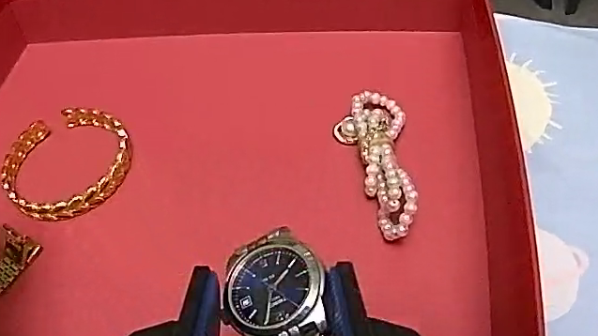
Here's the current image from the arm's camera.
Depth reading at the red box @ [230, 61]?
A. 266 mm
B. 121 mm
C. 585 mm
D. 55 mm
A
teleop here, will the dark blue dial @ [271, 285] fit between the pads at 7.8 mm open?
A. Yes
B. No
B
